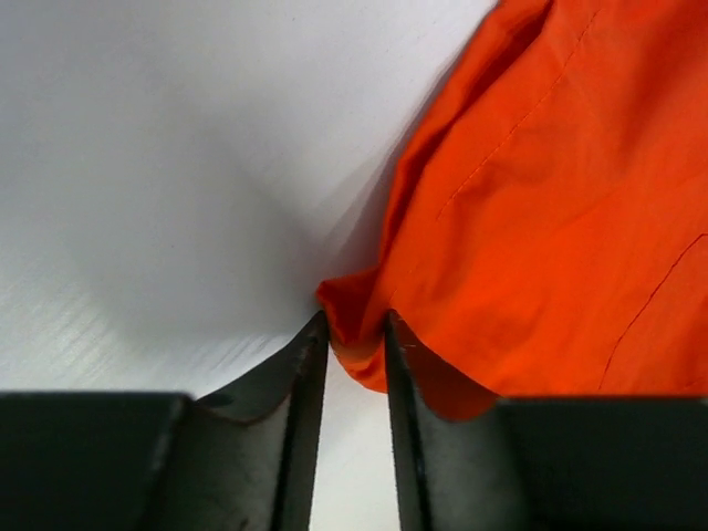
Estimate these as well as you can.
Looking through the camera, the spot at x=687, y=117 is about 0.202 m away.
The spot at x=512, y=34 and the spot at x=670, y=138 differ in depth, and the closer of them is the spot at x=512, y=34.
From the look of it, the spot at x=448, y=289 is 0.164 m from the camera.
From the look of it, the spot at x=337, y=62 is 0.117 m from the camera.
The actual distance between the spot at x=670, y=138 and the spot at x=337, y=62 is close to 0.176 m.
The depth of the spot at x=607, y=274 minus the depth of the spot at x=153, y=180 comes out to 0.121 m.
